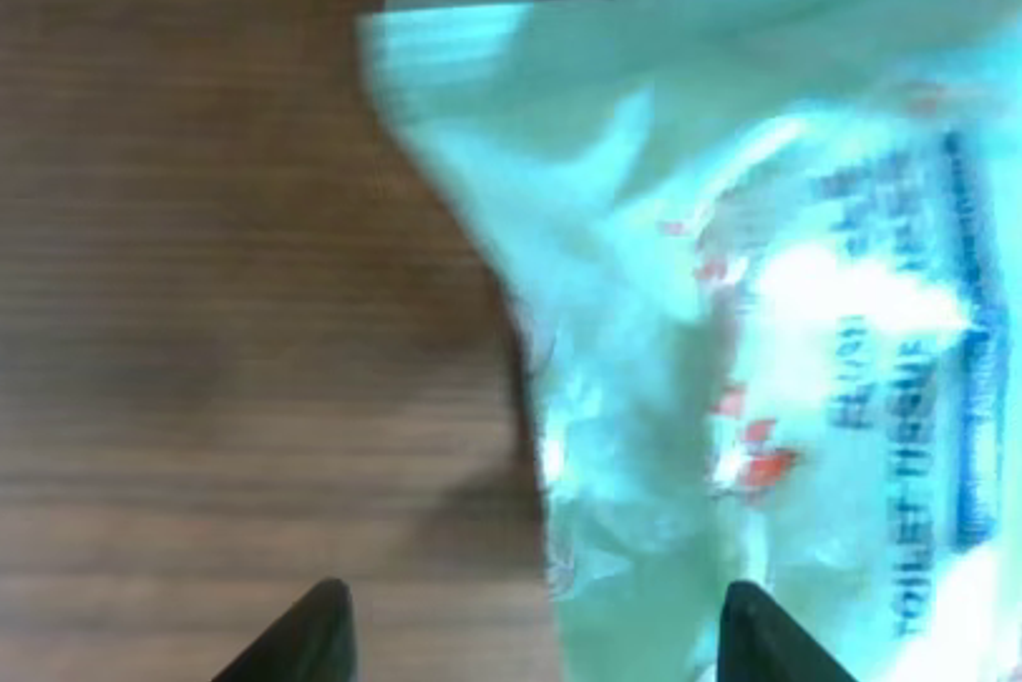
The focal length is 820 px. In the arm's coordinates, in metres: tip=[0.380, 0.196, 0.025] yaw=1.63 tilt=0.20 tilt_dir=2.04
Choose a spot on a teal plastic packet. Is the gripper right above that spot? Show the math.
Teal plastic packet: pixel (748, 152)
Going straight down, the gripper lands at: (489, 494)
Gap right in the image: about 0.020 m
Gap up in the image: about 0.055 m
Image right, in the arm's axes = (cos(yaw), sin(yaw)) = (cos(1.63), sin(1.63)) = (-0.059, 0.998)
Image up, in the arm's axes = (-sin(yaw), cos(yaw)) = (-0.998, -0.059)
Move = gap right * image right + gap up * image up = 0.020 * (-0.059, 0.998) + 0.055 * (-0.998, -0.059) = (-0.056, 0.017) m
Goal = tip + move = (0.380, 0.196) + (-0.056, 0.017) = (0.324, 0.213) m
Length of the move = sqrt((-0.056)^2 + 0.017^2) = 0.059 m
Lined up (within 0.02 m)? 0.059 >= 0.02, so no
